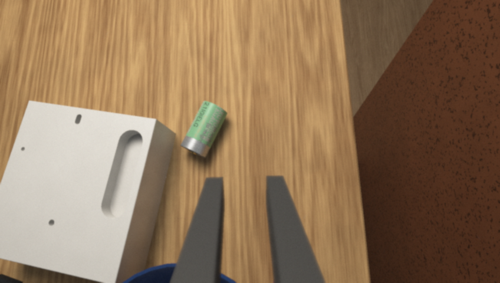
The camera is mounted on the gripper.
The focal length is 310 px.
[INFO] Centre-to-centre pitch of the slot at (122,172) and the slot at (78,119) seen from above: 8.4cm
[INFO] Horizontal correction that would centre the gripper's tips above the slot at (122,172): 16.2cm
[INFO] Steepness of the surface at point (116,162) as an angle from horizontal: 90°
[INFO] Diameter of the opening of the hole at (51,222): 0.6cm
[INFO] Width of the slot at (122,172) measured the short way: 2.8cm
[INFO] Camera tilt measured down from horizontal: 75°
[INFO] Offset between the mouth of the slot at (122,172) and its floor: 1.7cm
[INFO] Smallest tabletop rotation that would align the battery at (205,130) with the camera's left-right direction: 65°
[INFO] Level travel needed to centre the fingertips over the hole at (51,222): 23.1cm
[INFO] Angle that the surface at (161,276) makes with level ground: 63°
